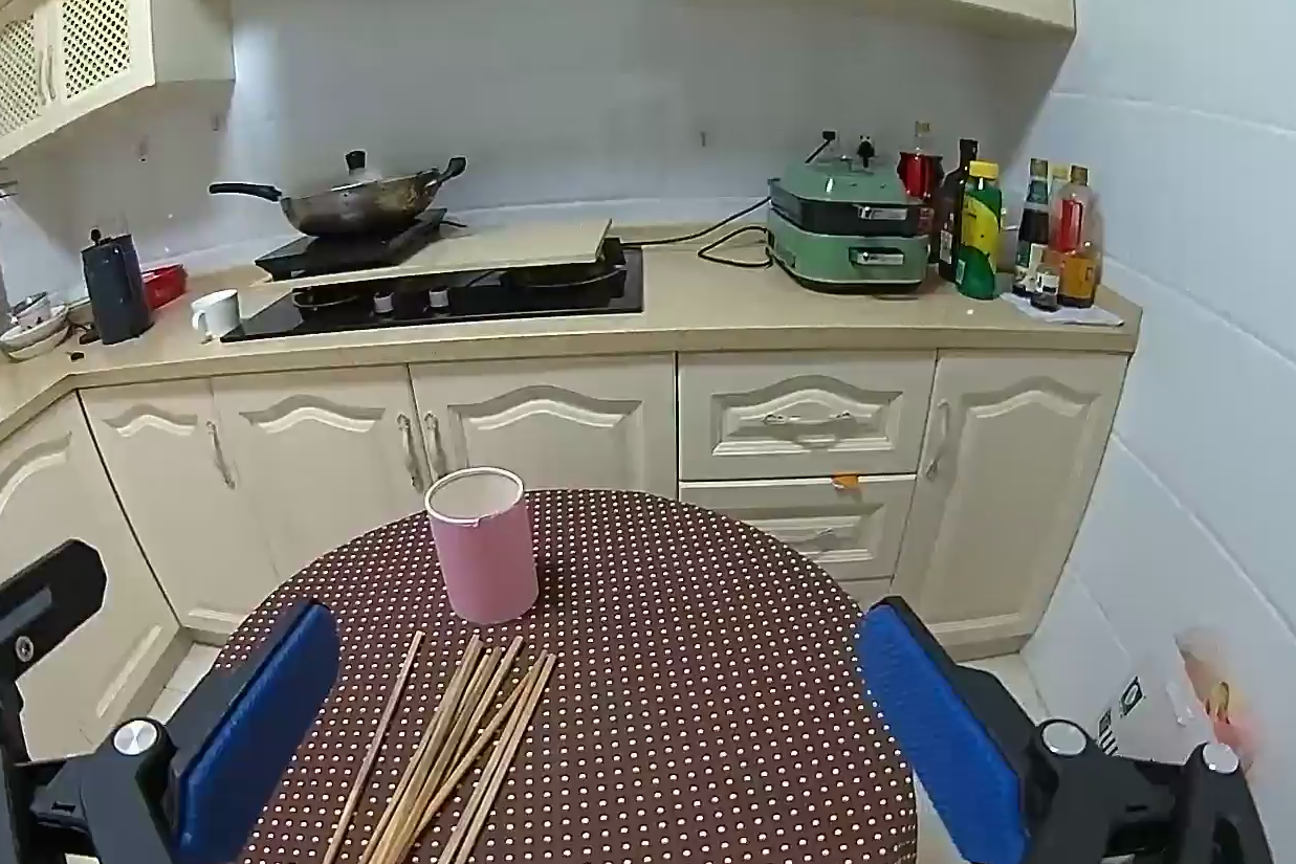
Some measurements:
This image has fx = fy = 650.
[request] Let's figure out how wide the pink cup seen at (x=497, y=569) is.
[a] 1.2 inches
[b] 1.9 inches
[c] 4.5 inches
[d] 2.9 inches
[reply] d
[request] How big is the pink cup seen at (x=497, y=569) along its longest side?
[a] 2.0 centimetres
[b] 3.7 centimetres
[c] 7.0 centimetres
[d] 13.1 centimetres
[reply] d
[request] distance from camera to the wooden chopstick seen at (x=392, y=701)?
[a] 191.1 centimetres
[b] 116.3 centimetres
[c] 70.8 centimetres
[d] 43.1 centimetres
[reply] d
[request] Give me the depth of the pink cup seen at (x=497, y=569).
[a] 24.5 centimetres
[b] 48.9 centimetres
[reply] b
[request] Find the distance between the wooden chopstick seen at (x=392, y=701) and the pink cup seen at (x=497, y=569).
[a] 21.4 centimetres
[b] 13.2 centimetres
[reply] b
